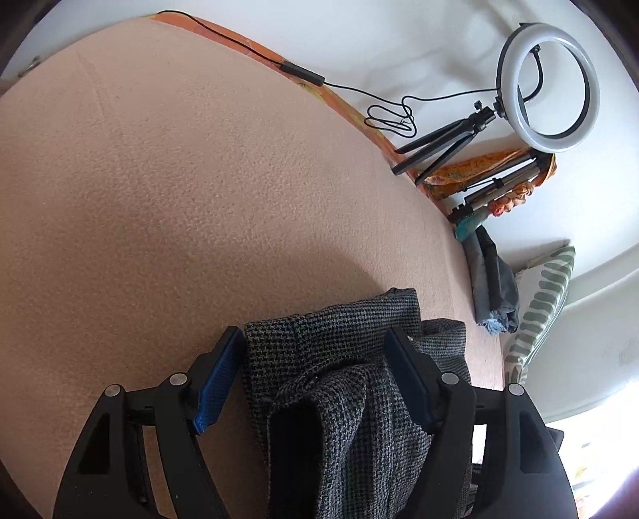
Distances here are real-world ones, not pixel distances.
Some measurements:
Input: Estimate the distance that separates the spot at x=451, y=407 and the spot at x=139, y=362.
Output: 12.1 cm
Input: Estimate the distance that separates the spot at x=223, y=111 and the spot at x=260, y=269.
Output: 13.6 cm
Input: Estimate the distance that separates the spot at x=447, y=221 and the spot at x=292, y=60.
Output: 43.2 cm
